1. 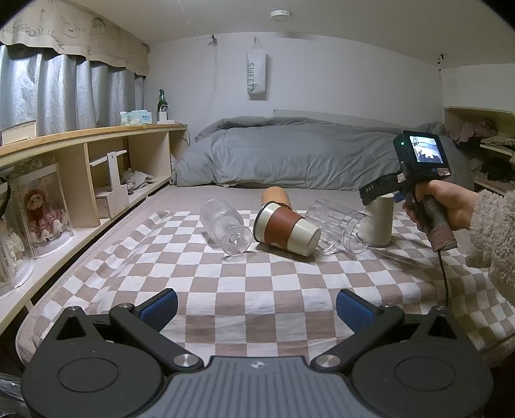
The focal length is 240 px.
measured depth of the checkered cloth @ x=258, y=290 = 33.7 centimeters
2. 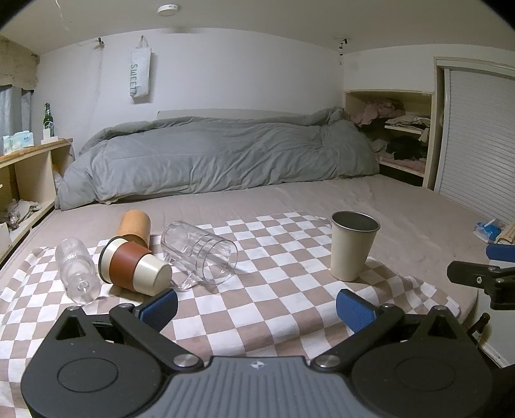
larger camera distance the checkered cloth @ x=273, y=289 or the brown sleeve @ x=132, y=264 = the checkered cloth
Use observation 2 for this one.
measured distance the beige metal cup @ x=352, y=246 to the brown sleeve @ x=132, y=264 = 33.1 centimeters
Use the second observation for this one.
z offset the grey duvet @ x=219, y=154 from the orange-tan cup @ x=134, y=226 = 70.7 centimeters
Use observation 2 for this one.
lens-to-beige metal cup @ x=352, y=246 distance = 35.0 centimeters
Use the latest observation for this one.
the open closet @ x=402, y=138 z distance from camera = 147.5 centimeters
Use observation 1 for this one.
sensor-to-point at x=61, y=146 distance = 41.2 centimeters
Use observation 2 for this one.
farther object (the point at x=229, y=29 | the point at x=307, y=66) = the point at x=307, y=66
